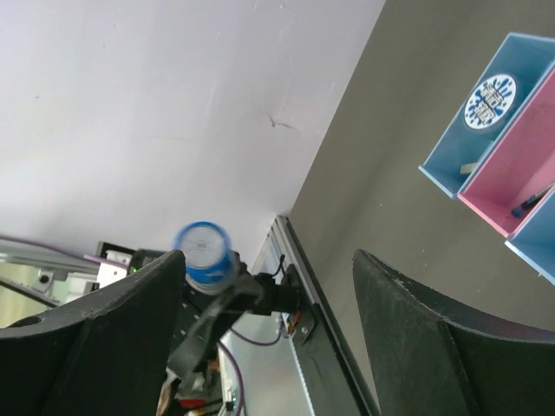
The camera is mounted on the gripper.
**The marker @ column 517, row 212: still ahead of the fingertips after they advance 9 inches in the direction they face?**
Nope.

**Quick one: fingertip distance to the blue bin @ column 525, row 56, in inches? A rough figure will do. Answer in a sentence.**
The blue bin @ column 525, row 56 lies roughly 15 inches from the fingertips.

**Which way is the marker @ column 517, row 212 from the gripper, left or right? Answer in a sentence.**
Horizontally, the marker @ column 517, row 212 is offset from the gripper to the right.

